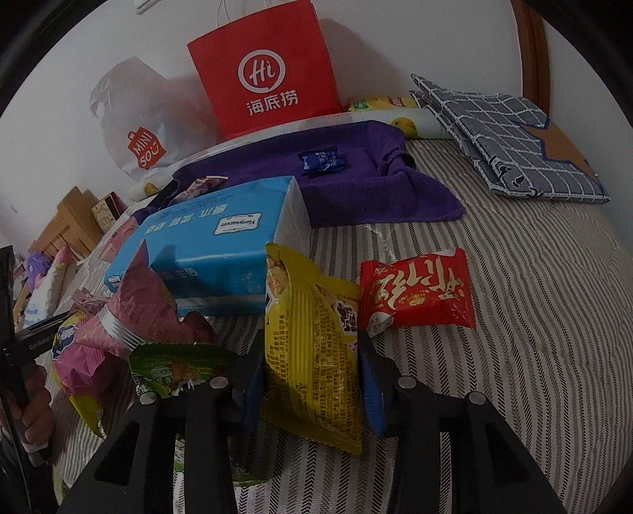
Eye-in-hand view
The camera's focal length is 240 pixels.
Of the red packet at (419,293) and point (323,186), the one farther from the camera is point (323,186).
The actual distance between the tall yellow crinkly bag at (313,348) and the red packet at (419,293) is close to 65 mm.
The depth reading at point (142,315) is 98 mm.
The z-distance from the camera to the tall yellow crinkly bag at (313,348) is 88 mm.
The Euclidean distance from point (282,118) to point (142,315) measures 403 mm.
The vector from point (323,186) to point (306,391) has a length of 149 mm.
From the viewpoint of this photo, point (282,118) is 368 mm away.
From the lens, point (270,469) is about 92 mm away.
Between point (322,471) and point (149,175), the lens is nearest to point (322,471).
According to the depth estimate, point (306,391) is 85 mm from the camera.
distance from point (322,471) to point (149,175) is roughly 591 mm
